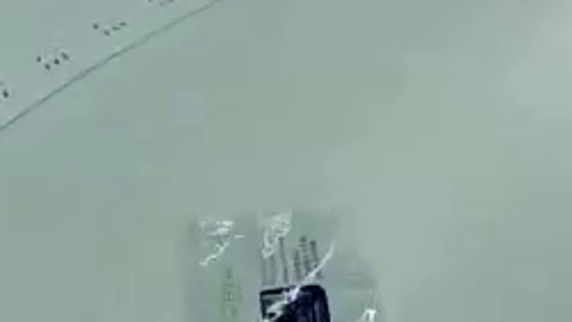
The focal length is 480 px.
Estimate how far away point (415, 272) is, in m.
0.167
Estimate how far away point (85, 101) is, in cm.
21.9
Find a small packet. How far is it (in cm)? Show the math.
Position in the image: (283, 293)
Edges: (190, 307), (378, 287)
Apparent span = √((378 − 190)² + (307 − 287)²) = 189 px
True span ≈ 6.4 cm
Distance from the camera = focal length × true span / apparent span = 480 × 6.4 / 189 = 16.3 cm
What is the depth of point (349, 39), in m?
0.260
